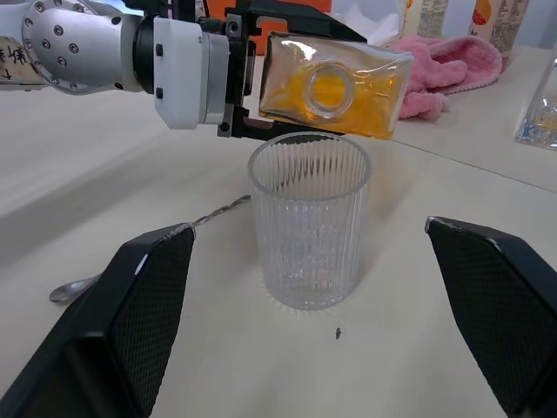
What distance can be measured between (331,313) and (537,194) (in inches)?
8.63

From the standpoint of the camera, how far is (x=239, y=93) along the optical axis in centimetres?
21.4

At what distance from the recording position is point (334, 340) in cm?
20.6

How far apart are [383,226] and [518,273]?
0.212 metres

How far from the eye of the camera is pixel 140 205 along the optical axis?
1.021ft

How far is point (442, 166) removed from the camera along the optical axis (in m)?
0.333

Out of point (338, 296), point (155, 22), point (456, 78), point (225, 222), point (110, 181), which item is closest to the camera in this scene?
point (155, 22)

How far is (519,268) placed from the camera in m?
0.066

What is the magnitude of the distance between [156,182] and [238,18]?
0.632 ft

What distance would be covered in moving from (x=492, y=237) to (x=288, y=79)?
0.152 meters

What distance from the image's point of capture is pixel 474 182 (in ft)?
1.025

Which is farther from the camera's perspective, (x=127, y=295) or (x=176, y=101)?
(x=176, y=101)

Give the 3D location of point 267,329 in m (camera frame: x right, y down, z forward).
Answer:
(-0.008, 0.078, 0.214)

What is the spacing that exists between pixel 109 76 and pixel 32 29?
0.049 meters

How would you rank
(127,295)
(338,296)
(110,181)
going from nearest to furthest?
(127,295) → (338,296) → (110,181)

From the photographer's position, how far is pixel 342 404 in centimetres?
17.8

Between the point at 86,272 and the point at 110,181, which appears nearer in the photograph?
the point at 86,272

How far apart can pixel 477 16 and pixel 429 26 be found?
0.083 metres

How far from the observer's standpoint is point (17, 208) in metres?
0.315

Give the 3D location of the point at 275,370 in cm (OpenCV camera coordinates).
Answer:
(-0.3, 9.4, 19.3)

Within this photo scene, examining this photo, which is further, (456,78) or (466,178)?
(456,78)

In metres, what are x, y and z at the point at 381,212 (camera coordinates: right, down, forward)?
(0.085, 0.006, 0.288)

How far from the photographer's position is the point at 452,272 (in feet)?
0.296
